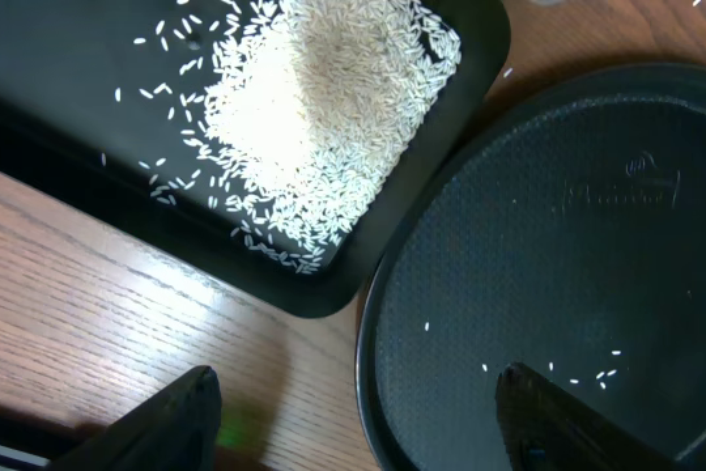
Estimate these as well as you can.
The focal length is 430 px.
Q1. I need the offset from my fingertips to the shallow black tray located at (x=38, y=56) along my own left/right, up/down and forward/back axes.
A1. left by 15.7 centimeters, up by 6.1 centimeters, forward by 15.3 centimeters

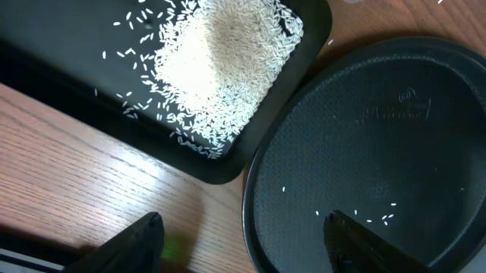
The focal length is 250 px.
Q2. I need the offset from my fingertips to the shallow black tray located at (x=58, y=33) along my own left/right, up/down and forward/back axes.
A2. left by 15.7 centimeters, up by 6.0 centimeters, forward by 15.3 centimeters

